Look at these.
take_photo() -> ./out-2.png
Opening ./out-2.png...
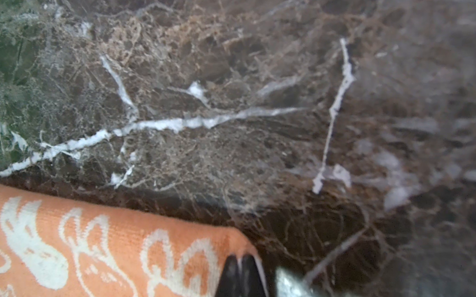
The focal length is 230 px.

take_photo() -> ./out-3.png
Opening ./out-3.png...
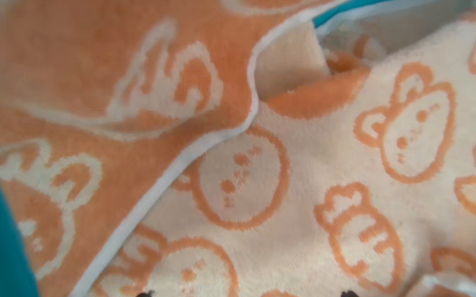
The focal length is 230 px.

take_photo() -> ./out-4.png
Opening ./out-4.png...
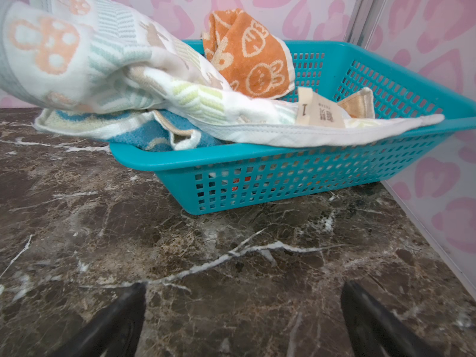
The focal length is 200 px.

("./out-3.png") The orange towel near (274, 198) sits 4.3 in from the camera.
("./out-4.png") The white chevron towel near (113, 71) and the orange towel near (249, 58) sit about 9.1 in from each other.
